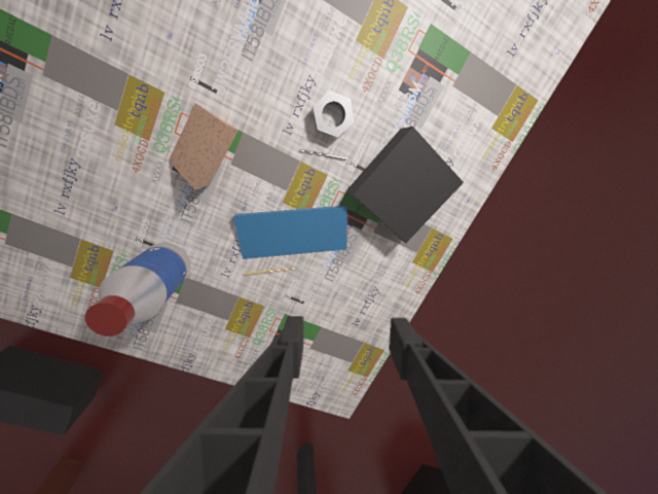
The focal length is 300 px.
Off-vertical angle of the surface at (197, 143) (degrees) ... 41 degrees
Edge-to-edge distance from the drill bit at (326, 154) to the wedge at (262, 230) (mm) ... 51mm
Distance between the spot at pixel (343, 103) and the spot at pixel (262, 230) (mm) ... 160mm
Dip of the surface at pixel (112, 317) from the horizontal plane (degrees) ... 0 degrees
